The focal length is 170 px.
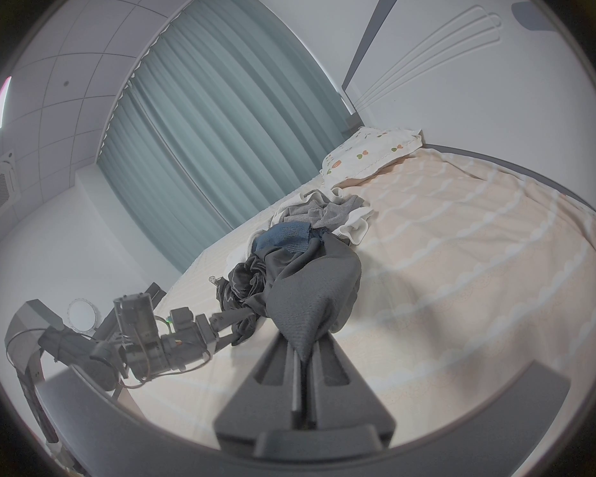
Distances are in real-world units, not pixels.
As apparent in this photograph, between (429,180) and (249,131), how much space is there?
153.4 centimetres

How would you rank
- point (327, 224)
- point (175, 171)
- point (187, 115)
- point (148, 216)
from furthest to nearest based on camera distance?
point (148, 216), point (175, 171), point (187, 115), point (327, 224)

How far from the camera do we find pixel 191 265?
4.907ft

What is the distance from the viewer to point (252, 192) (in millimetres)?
1672

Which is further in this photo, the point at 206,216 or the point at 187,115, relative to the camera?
the point at 206,216

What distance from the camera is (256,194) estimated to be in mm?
1683

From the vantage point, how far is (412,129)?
0.454 m

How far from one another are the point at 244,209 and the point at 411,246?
1.769 meters

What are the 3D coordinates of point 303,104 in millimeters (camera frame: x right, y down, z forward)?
(50, -1170, 1201)

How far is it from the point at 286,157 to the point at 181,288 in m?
1.404

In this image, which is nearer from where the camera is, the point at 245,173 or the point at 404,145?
the point at 404,145

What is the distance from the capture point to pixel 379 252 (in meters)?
0.282

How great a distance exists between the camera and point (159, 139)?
4.543 feet

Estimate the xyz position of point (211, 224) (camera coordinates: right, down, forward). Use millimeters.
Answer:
(-1097, -177, 1952)

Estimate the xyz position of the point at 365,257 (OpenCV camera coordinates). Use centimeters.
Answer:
(12.5, 3.5, 29.3)

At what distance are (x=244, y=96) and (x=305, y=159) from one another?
82.0cm

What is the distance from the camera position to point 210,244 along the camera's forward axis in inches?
84.00

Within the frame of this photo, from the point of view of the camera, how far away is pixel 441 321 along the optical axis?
137 mm

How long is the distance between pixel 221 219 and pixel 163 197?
93.0 centimetres

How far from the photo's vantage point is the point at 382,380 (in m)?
0.130

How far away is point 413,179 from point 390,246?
0.254 metres

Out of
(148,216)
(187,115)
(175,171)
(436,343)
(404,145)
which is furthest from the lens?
(148,216)
